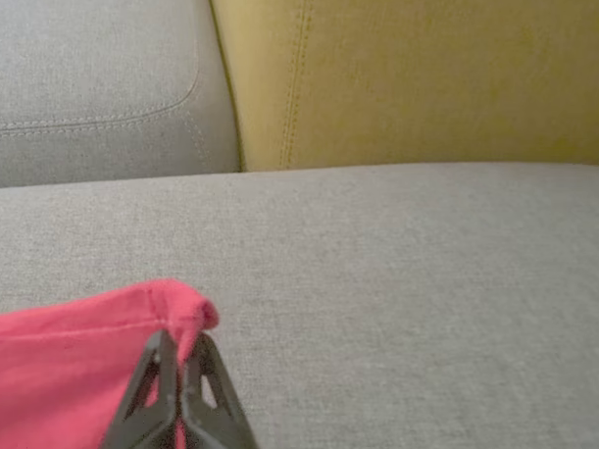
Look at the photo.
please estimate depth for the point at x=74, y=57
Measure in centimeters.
Around 43.1 cm.

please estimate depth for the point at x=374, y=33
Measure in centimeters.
Around 35.7 cm.

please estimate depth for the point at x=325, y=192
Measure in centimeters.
Around 29.8 cm.

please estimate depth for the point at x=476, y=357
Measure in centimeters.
Around 20.7 cm.

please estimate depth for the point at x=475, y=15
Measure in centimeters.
Around 35.9 cm.

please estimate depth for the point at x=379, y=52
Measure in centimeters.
Around 36.6 cm.

